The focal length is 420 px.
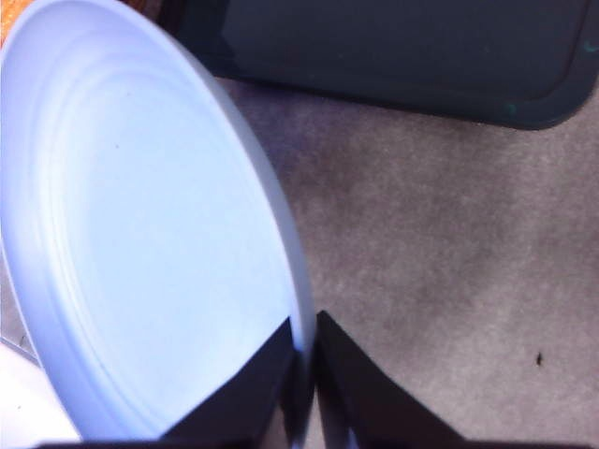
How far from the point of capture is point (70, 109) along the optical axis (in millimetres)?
176

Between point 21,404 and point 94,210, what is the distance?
221 millimetres

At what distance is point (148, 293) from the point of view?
18.0 cm

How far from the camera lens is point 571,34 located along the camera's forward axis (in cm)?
19.8

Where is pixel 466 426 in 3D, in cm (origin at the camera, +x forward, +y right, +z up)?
(19.9, 7.5, -9.5)

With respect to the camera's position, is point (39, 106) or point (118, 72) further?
point (39, 106)

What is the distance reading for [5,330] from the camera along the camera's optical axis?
13.07 inches

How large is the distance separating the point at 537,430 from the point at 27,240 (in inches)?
10.26

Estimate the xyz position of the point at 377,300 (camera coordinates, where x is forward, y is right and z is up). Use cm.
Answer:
(22.2, 3.7, -4.1)

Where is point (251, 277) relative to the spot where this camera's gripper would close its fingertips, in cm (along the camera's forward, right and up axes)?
(1.4, -1.9, 1.2)

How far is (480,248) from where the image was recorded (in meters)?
0.206

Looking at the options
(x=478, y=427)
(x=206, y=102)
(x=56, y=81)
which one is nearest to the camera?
(x=206, y=102)

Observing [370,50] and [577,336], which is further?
[370,50]

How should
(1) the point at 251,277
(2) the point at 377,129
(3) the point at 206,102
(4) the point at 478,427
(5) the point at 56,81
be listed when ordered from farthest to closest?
(2) the point at 377,129 > (4) the point at 478,427 > (5) the point at 56,81 > (1) the point at 251,277 > (3) the point at 206,102

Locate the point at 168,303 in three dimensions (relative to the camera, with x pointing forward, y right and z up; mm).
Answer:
(172, -56, -33)

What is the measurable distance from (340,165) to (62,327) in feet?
0.559

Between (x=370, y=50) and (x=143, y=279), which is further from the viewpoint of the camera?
(x=370, y=50)

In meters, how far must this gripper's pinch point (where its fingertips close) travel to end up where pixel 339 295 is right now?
0.109

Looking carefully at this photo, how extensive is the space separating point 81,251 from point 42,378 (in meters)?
0.165

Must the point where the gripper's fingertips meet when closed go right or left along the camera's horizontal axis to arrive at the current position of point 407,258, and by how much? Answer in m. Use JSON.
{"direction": "right", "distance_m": 0.051}

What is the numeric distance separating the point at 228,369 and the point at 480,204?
0.462 ft

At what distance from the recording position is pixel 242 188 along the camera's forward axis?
0.131 meters

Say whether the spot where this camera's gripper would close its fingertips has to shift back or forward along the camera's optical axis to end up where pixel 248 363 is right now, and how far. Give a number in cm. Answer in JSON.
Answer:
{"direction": "back", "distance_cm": 3.3}

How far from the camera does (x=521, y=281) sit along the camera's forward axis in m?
0.198

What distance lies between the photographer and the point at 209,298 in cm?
15.5

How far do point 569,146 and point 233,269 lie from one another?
0.164m

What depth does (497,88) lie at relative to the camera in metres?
0.208
